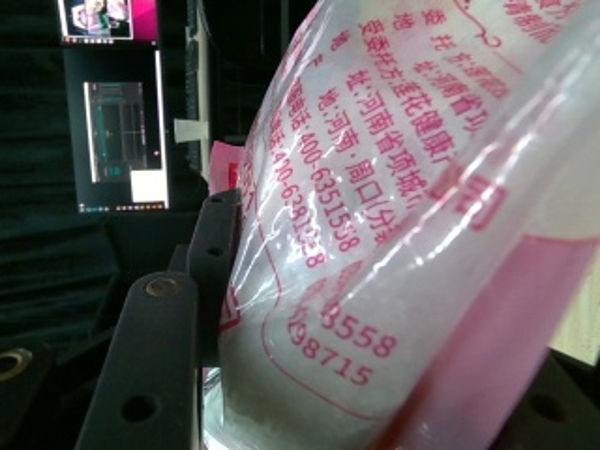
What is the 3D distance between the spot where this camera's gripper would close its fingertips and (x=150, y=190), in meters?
1.797

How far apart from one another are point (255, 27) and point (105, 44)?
833mm

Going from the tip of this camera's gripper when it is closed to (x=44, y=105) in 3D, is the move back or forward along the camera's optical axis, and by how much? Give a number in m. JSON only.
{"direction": "forward", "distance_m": 1.788}

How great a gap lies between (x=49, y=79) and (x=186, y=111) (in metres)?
0.775

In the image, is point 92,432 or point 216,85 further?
point 216,85

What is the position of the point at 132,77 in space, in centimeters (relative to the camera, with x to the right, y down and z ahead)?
(-71.4, -62.6, 166.8)

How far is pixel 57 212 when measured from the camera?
79.31 inches

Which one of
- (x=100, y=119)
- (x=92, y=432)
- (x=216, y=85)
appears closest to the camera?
(x=92, y=432)

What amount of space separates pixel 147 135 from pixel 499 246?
1.841m

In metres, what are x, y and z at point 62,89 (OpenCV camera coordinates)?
(-1.166, -0.669, 1.895)

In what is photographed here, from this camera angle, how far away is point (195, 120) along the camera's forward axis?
146.0cm

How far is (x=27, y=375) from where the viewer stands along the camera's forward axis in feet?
0.179

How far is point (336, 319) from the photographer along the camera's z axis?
6.4cm

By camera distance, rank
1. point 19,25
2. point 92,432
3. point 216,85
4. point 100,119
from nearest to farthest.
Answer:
point 92,432 < point 216,85 < point 100,119 < point 19,25

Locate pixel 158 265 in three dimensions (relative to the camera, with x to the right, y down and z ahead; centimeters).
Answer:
(-74.3, 21.1, 207.1)

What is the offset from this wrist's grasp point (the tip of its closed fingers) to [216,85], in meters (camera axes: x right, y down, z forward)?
(-0.246, -0.412, 1.088)

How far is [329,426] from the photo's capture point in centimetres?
6.5

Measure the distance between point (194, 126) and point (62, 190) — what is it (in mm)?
1083

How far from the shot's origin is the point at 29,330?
210.8 centimetres

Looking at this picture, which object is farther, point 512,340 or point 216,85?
point 216,85

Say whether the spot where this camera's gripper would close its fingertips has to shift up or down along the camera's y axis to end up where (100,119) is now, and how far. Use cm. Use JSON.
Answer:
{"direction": "up", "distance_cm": 45.2}

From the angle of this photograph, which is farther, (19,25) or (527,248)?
(19,25)

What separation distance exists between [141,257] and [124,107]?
0.772m

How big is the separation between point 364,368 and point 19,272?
2.497 metres

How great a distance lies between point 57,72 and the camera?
1.874 m

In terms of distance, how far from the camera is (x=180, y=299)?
7.4 centimetres

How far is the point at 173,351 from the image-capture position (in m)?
0.061
